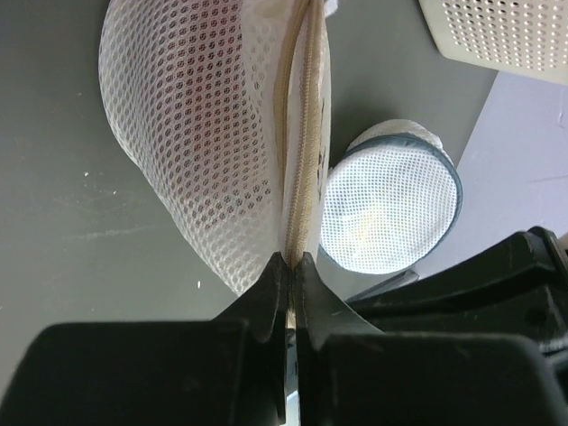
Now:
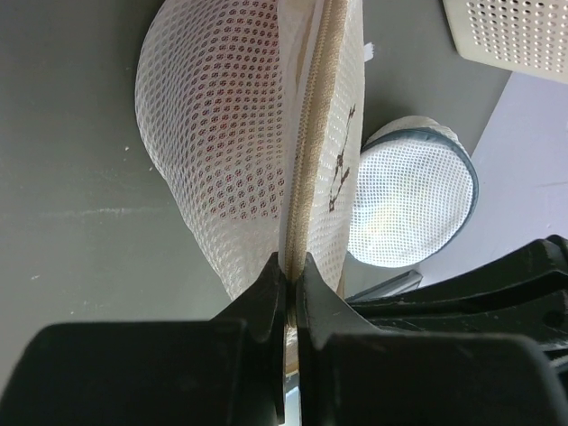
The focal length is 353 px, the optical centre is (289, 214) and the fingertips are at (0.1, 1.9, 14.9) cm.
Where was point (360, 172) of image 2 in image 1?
[339, 181]
